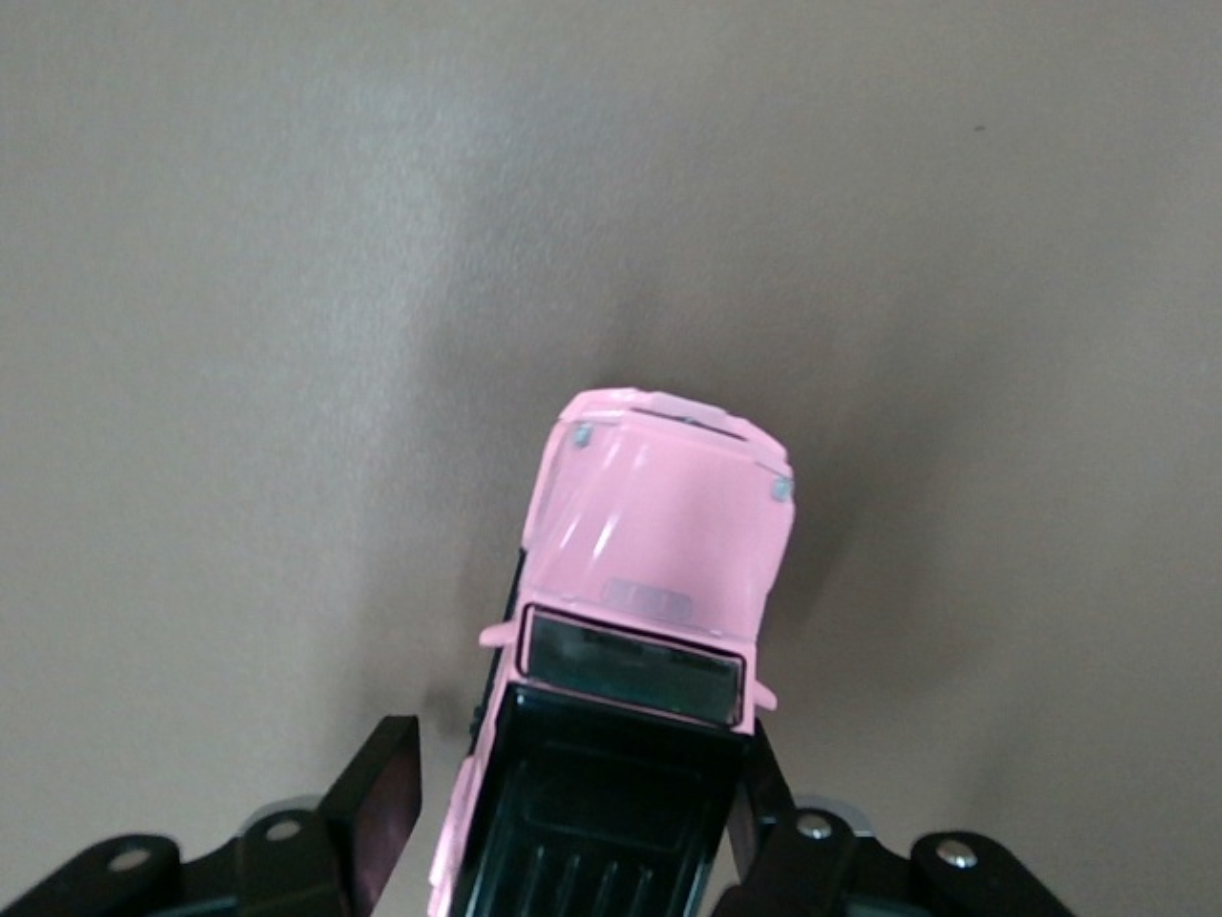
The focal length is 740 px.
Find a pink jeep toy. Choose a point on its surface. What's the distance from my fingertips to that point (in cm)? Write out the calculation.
Where the fingertips would meet: at (570, 746), depth: about 16.4 cm
Pink jeep toy: at (613, 726), depth: about 12.0 cm
Forward = object depth - fingertip depth = 12.0 - 16.4 = -4.4 cm
Right of the fingertips: about 1.0 cm
Down from the fingertips: about -2.0 cm
Total distance = sqrt(forward^2 + right^2 + down^2) = sqrt((-4.4)^2 + 1.0^2 + (-2.0)^2) = 4.9 cm
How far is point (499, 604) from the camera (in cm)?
16.2
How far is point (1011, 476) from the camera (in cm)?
16.7
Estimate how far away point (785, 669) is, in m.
0.17
